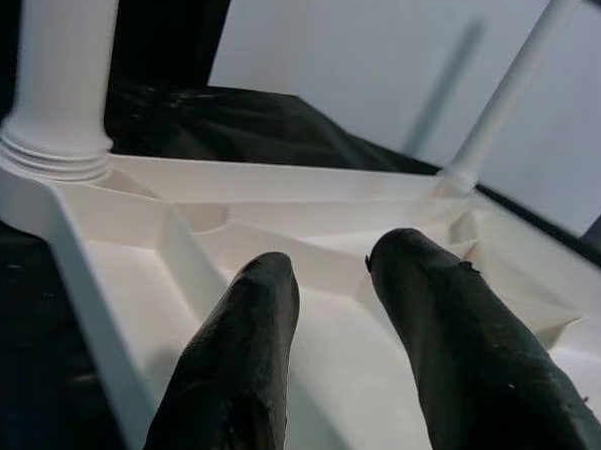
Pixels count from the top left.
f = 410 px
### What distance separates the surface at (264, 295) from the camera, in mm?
75mm

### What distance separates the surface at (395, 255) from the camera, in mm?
93mm

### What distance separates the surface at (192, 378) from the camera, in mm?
61mm

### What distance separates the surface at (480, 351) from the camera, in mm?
60mm

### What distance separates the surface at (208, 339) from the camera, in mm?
65mm

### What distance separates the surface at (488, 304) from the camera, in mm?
66mm

